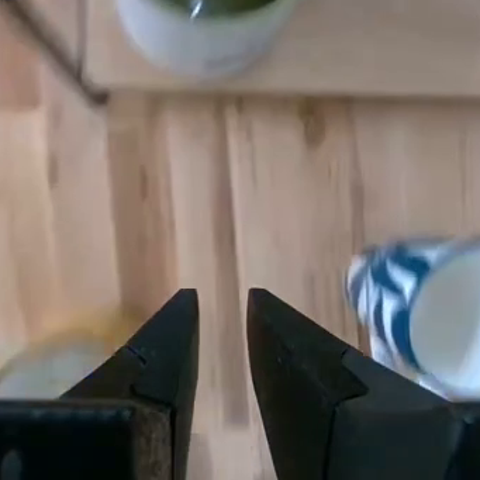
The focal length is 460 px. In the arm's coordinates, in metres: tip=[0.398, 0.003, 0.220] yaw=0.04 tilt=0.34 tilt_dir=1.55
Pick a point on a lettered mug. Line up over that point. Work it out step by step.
Lettered mug: at (451, 297)
Where the gripper would land: (195, 252)
Error right in the image ≈ 0.132 m
Error up in the image ≈ -0.019 m
Image right, in the arm's axes = (cos(yaw), sin(yaw)) = (cos(0.04), sin(0.04)) = (0.999, 0.040)
Image up, in the arm's axes = (-sin(yaw), cos(yaw)) = (-0.040, 0.999)
Move = error right × image right + error up × image up = 0.132 × (0.999, 0.040) + (-0.019) × (-0.040, 0.999) = (0.133, -0.014) m
Target = tip + move = (0.398, 0.003) + (0.133, -0.014) = (0.531, -0.011) m
Distance to move = √(0.133² + (-0.014)²) = 0.134 m
Lined up already (within 0.02 m)? 0.134 ≥ 0.02, so no
